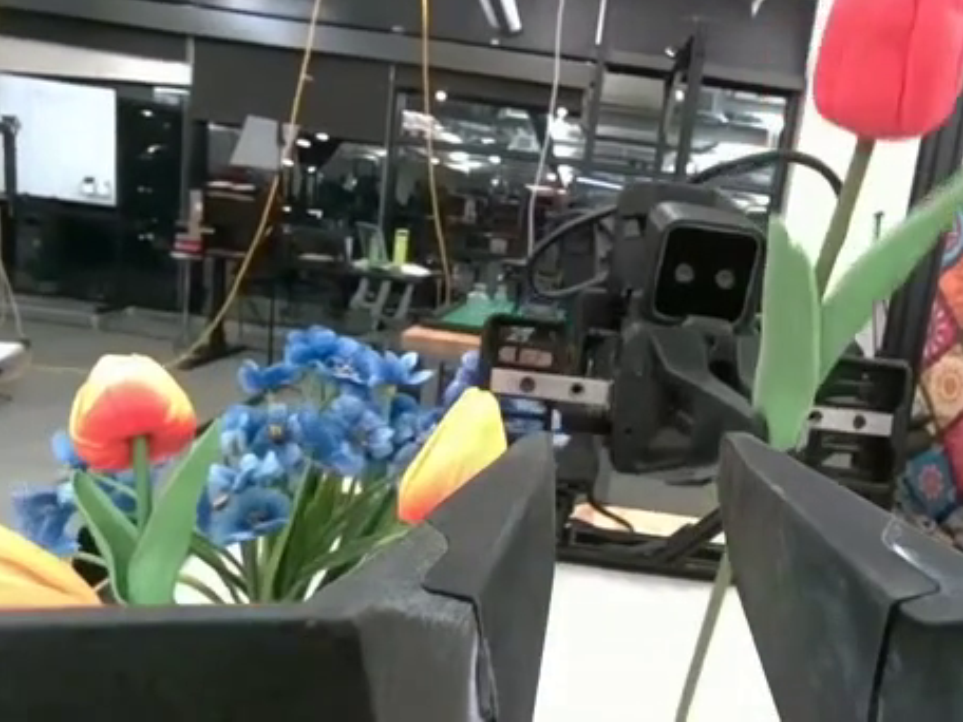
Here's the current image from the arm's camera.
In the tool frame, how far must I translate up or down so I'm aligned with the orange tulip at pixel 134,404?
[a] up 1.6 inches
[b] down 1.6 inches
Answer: b
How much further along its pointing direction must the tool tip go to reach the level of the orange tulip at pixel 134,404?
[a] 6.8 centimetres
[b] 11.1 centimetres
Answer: b
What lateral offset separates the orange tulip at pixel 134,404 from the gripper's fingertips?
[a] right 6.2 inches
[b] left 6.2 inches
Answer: b
